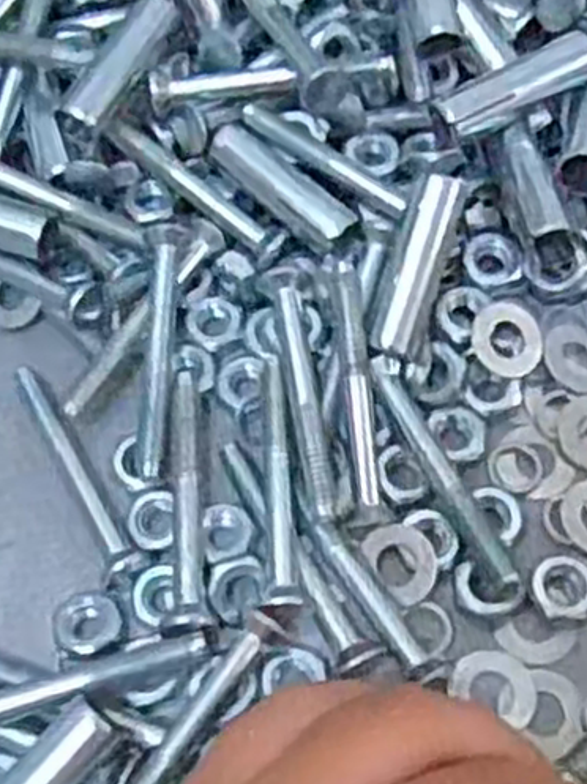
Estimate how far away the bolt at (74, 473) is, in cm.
23.5
